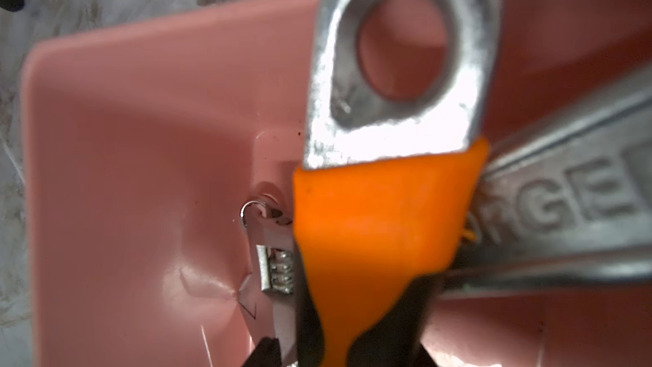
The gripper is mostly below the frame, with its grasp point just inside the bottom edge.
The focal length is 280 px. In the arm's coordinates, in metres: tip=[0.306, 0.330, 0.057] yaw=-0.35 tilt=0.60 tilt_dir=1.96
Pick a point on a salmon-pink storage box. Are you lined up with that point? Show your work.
Salmon-pink storage box: pixel (117, 157)
Going straight down, the gripper lands at: (342, 351)
Offset right in the picture ≈ -0.063 m
Offset up in the picture ≈ 0.060 m
Picture right, in the arm's axes = (cos(yaw), sin(yaw)) = (cos(-0.35), sin(-0.35)) = (0.939, -0.343)
Picture up, in the arm's axes = (-sin(yaw), cos(yaw)) = (0.343, 0.939)
Move = offset right × picture right + offset up × picture up = -0.063 × (0.939, -0.343) + 0.060 × (0.343, 0.939) = (-0.039, 0.078) m
Goal = tip + move = (0.306, 0.330) + (-0.039, 0.078) = (0.267, 0.408) m
Distance to move = √((-0.039)² + 0.078²) = 0.087 m
Lined up (within 0.02 m)? 0.087 ≥ 0.02, so no
